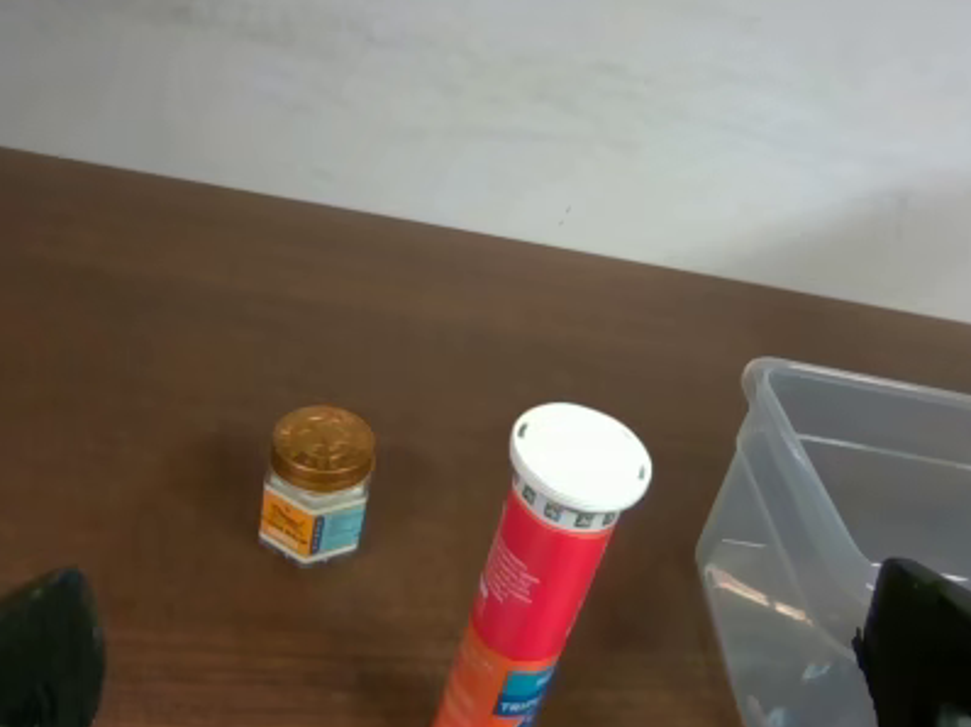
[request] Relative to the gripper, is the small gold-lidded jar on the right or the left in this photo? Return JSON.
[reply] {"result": "left"}
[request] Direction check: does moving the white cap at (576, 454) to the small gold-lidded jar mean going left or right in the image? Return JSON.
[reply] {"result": "left"}
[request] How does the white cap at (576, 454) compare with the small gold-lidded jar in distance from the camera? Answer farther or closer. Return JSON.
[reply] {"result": "closer"}
